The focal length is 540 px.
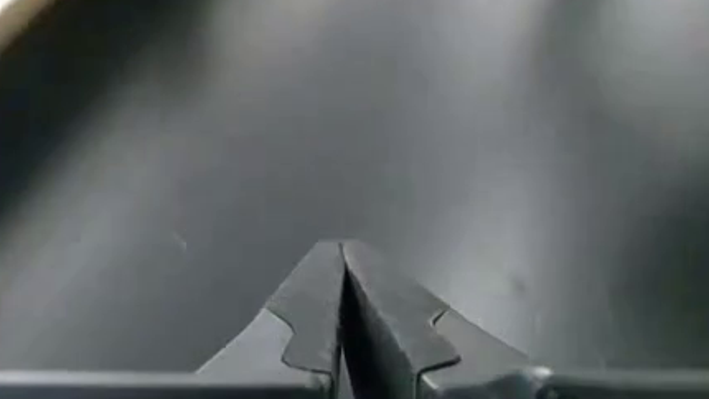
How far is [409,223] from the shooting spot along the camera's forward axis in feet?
0.559

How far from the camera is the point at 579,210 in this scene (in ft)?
0.569

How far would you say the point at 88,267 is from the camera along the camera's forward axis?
0.160 metres

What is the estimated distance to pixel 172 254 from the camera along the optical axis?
163mm

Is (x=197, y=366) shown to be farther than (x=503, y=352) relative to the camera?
Yes

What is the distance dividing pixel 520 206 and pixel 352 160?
0.055 meters

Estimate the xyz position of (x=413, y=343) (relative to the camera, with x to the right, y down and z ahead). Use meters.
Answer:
(0.007, 0.018, 0.068)

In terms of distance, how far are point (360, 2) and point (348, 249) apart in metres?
0.151

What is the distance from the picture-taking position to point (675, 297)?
160 millimetres

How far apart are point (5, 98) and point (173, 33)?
0.071m

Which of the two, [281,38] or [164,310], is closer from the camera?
[164,310]

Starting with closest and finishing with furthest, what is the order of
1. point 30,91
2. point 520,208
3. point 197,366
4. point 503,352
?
1. point 503,352
2. point 197,366
3. point 520,208
4. point 30,91

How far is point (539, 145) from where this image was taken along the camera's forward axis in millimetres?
186

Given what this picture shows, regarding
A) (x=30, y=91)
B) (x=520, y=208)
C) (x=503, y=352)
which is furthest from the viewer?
(x=30, y=91)

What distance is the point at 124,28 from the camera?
0.704 ft

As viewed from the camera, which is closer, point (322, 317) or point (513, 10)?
point (322, 317)

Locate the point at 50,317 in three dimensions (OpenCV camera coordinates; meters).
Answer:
(-0.091, 0.036, 0.152)

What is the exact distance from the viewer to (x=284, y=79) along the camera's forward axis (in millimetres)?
200

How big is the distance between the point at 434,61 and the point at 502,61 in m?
0.025

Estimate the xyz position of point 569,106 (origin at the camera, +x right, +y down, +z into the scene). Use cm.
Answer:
(7.5, -3.3, 19.4)

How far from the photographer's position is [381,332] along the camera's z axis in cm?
7.6

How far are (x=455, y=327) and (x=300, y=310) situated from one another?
0.067ft

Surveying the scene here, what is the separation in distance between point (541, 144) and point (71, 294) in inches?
6.26
